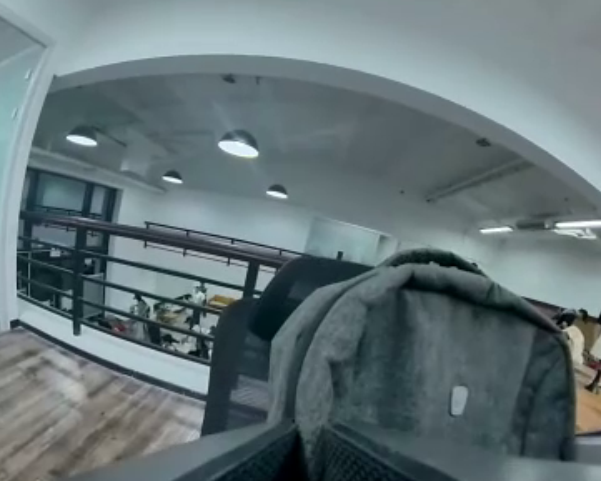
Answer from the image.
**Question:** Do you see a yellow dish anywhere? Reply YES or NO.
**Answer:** NO

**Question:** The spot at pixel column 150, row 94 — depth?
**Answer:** approximately 389 cm

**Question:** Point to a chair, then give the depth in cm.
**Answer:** column 258, row 313, 39 cm

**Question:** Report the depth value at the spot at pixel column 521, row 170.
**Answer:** approximately 319 cm

